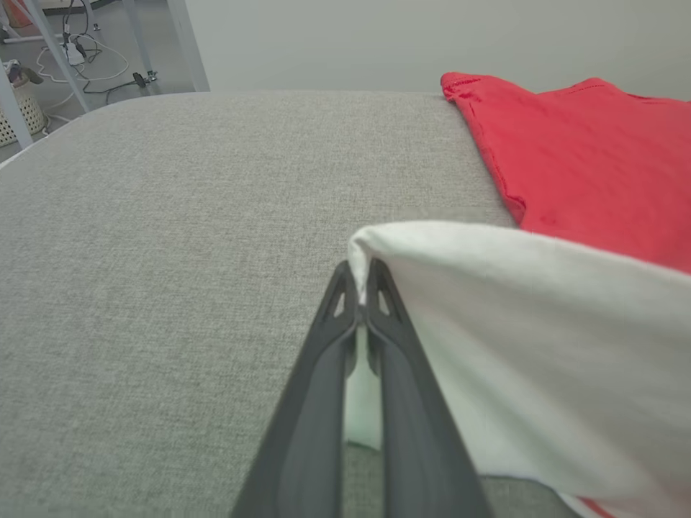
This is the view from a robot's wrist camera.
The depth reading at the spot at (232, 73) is 23 in.
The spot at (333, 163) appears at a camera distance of 9 in.
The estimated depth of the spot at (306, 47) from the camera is 21 in.
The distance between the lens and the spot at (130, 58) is 61 in.
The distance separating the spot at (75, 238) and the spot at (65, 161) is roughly 4 in.
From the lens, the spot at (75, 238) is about 8 in away.
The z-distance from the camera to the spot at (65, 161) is 10 in.
